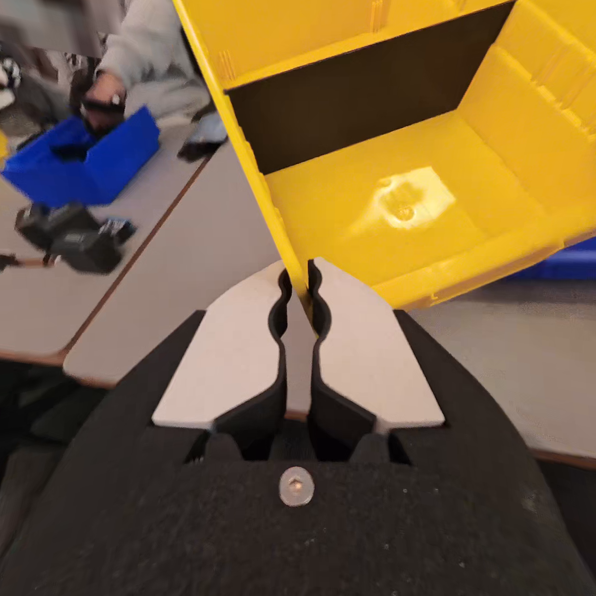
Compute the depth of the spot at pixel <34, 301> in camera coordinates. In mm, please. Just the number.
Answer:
475
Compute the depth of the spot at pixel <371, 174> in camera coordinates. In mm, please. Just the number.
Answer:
227
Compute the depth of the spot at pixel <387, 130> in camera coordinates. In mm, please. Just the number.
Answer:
233
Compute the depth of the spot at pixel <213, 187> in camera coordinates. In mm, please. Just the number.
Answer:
588
